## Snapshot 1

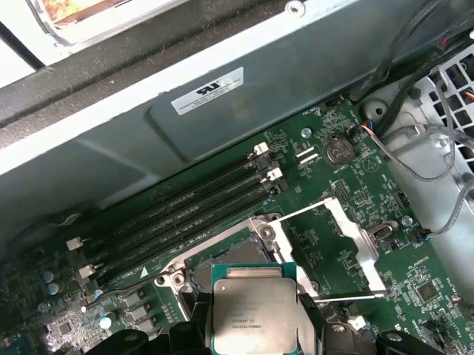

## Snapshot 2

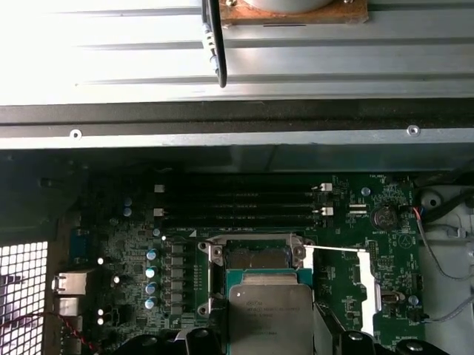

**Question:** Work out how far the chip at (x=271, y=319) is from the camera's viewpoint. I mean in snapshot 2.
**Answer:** 14.2 centimetres

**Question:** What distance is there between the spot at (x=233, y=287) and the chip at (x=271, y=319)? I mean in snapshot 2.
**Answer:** 2.4 centimetres

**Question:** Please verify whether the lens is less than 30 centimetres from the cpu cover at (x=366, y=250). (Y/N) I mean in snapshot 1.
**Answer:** Y

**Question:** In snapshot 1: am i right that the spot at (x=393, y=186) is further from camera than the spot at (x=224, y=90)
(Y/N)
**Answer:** Y

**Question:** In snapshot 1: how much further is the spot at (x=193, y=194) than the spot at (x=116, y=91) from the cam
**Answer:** 14.4 centimetres

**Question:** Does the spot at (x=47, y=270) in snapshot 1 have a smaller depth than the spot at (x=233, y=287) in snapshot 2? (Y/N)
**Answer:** N

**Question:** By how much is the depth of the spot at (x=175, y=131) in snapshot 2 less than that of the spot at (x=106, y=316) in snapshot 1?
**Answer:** 8.8 centimetres

